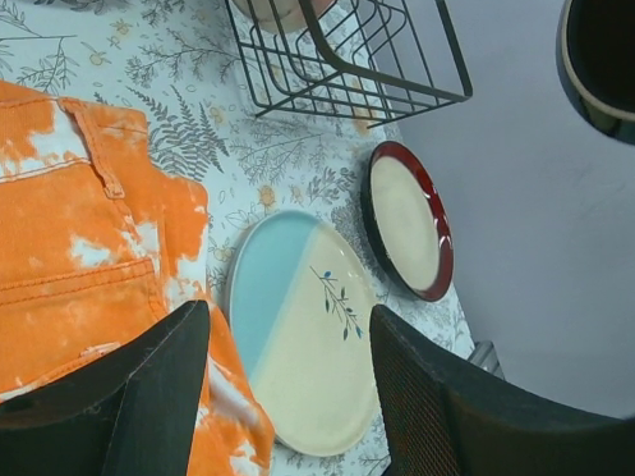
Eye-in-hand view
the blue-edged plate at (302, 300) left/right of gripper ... Right
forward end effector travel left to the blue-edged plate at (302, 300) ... 6.5 in
